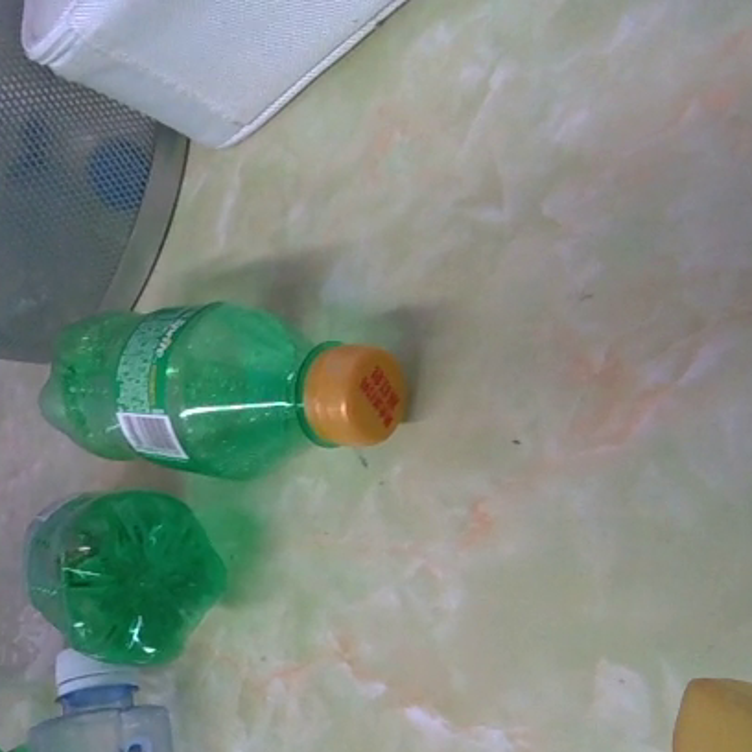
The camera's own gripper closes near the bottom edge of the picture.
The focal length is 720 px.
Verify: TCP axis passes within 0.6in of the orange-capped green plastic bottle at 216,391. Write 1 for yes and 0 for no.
0
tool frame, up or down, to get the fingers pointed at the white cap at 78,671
down
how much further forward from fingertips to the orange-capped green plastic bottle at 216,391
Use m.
0.141m
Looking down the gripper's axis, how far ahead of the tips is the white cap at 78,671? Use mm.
156mm
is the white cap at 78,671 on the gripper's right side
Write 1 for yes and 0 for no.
0
